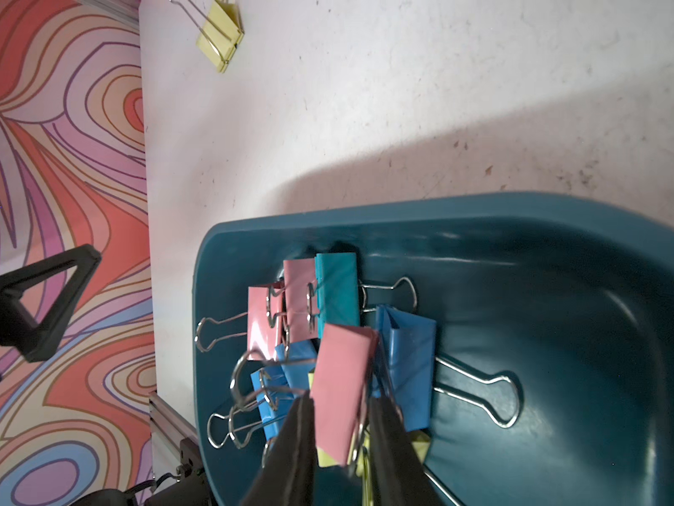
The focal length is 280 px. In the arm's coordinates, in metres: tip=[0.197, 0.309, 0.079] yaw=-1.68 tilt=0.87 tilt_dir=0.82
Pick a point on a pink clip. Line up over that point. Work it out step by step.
Pink clip: pixel (348, 343)
Spot straight below the gripper: (437, 363)
Gap right in the picture ≈ -0.018 m
Gap up in the picture ≈ 0.015 m
Picture right, in the arm's axes = (cos(yaw), sin(yaw)) = (cos(-1.68), sin(-1.68)) = (-0.109, -0.994)
Picture up, in the arm's axes = (-sin(yaw), cos(yaw)) = (0.994, -0.109)
Move = gap right × picture right + gap up × picture up = -0.018 × (-0.109, -0.994) + 0.015 × (0.994, -0.109) = (0.017, 0.016) m
Target = tip + move = (0.197, 0.309) + (0.017, 0.016) = (0.214, 0.325) m
Distance to move = √(0.017² + 0.016²) = 0.023 m
Already lined up (within 0.02 m)? 0.023 ≥ 0.02, so no
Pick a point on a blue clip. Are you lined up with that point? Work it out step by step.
Blue clip: pixel (336, 266)
Spot straight below the gripper: (437, 363)
Gap right in the picture ≈ -0.057 m
Gap up in the picture ≈ 0.044 m
Picture right, in the arm's axes = (cos(yaw), sin(yaw)) = (cos(-1.68), sin(-1.68)) = (-0.109, -0.994)
Picture up, in the arm's axes = (-sin(yaw), cos(yaw)) = (0.994, -0.109)
Move = gap right × picture right + gap up × picture up = -0.057 × (-0.109, -0.994) + 0.044 × (0.994, -0.109) = (0.050, 0.052) m
Target = tip + move = (0.197, 0.309) + (0.050, 0.052) = (0.247, 0.361) m
Distance to move = √(0.050² + 0.052²) = 0.072 m
Lined up (within 0.02 m)? 0.072 ≥ 0.02, so no
